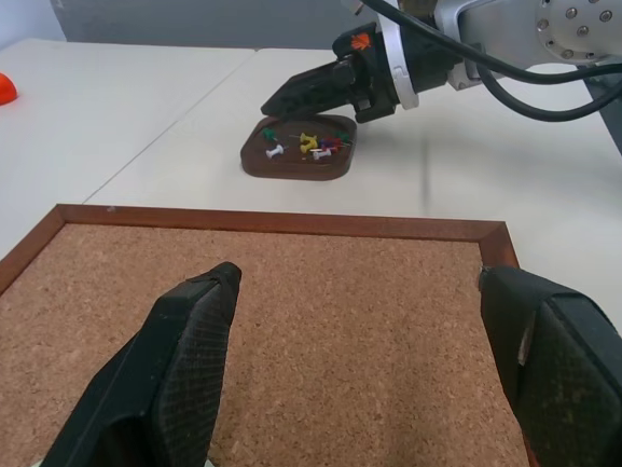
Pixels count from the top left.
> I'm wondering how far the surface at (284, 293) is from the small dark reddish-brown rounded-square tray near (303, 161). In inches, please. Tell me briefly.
About 5.2 inches apart.
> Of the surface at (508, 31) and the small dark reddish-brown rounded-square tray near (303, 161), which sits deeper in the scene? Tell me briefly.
The small dark reddish-brown rounded-square tray near (303, 161), I'd say.
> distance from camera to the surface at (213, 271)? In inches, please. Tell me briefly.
4.2 inches, roughly.
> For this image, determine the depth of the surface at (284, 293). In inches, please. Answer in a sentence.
The camera is 8.7 inches from the surface at (284, 293).
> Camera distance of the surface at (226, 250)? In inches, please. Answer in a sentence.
Its depth is about 9.8 inches.
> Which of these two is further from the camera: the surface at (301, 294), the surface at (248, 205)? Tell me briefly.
The surface at (248, 205).
